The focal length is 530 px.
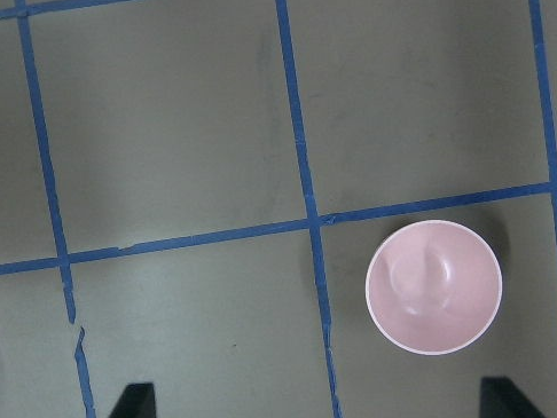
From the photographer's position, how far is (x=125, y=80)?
49.6 centimetres

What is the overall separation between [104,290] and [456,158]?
14.17 inches

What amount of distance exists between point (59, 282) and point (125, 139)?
6.00 inches

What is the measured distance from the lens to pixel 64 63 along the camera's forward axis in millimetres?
494

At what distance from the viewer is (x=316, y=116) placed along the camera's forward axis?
1.646ft

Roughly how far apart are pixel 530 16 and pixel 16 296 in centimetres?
55.5

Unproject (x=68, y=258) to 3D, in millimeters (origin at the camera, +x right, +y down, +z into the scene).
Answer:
(-202, 47, 509)

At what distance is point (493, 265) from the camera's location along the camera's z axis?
47.0 cm

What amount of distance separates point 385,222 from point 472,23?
20.4 cm

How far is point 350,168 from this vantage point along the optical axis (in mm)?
507

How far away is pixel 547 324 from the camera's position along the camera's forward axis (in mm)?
523

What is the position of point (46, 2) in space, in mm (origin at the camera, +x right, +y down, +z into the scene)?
(-216, -192, 489)

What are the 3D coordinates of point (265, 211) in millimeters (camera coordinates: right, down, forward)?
(-13, 2, 509)

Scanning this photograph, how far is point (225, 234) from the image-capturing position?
20.08 inches

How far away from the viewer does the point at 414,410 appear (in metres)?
0.528

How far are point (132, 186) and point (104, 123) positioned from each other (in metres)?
0.064

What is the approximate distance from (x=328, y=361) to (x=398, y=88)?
0.889ft

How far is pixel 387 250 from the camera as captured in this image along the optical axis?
0.513 metres
